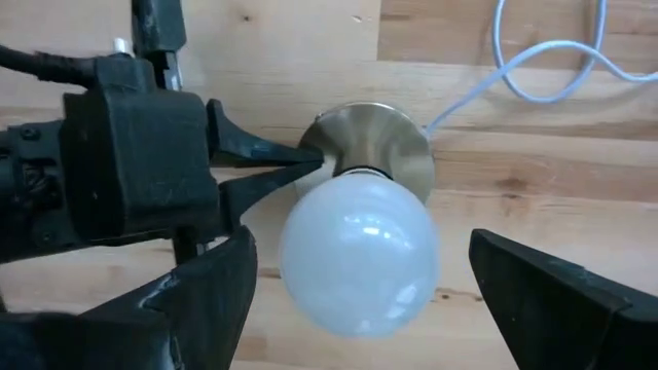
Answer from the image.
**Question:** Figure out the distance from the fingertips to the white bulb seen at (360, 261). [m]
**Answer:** Roughly 0.006 metres.

